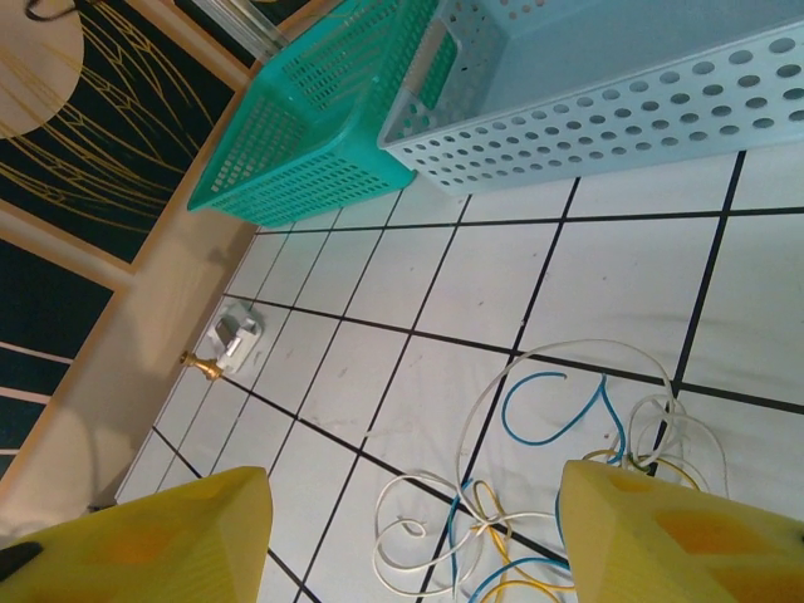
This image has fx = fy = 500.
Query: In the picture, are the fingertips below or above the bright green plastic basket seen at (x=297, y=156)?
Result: The fingertips appear below the bright green plastic basket seen at (x=297, y=156) in the picture.
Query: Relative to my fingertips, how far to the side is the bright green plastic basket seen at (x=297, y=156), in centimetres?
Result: Estimate: 9.8 cm to the left.
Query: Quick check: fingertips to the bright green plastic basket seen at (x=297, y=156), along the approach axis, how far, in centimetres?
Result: Approx. 39.2 cm.
